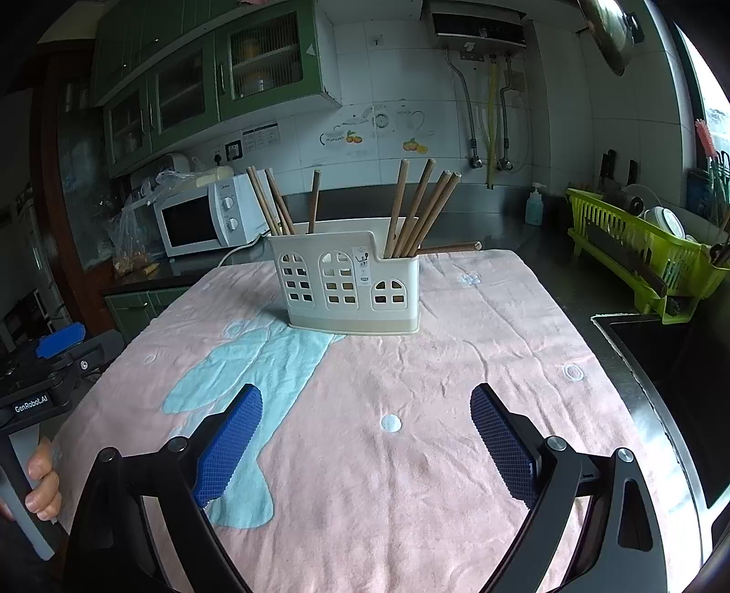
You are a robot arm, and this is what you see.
Depth of point (352,224) from the viewer?
Answer: around 14.3 inches
what is distance between point (520,272) and point (321,235)
Answer: around 15.9 inches
Which one's further back, point (520,272) or point (567,217)?
Answer: point (567,217)
Depth estimate for point (321,235), please.
Answer: around 12.5 inches
